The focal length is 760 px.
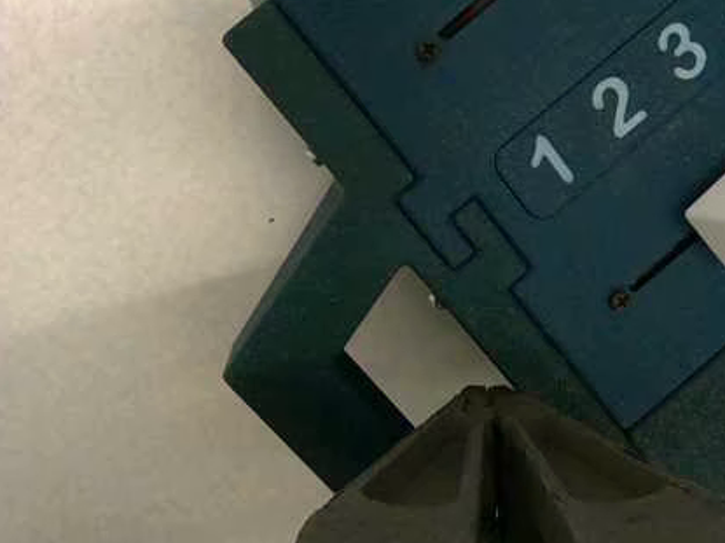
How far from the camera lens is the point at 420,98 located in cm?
12.5

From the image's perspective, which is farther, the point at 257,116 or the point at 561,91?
the point at 257,116

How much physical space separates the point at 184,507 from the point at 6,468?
0.164 ft

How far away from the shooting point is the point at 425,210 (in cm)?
12.8

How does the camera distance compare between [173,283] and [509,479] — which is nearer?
[509,479]

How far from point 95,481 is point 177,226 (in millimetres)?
78

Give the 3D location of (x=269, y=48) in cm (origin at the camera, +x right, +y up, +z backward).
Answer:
(-1.4, 3.6, -12.3)

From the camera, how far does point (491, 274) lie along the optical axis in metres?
0.131

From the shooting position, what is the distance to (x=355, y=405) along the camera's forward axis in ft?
0.439

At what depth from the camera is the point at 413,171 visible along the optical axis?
12.7 centimetres

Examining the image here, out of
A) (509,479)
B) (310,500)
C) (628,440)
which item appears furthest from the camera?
(310,500)

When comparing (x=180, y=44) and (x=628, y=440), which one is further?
(x=180, y=44)

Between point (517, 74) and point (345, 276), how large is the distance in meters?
0.045

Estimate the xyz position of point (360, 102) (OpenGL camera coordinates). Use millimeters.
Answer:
(0, 28, -125)

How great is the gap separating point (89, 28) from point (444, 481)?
6.41 inches

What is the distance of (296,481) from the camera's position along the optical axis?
22.9 centimetres

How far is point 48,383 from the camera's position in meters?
0.219

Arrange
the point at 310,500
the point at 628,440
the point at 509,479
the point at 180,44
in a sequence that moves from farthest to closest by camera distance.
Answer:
the point at 310,500
the point at 180,44
the point at 628,440
the point at 509,479

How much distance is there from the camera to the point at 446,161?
0.417ft

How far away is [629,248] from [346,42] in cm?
6.1

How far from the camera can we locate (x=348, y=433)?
135 millimetres

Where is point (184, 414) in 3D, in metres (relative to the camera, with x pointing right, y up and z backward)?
(-0.050, -0.041, -0.223)
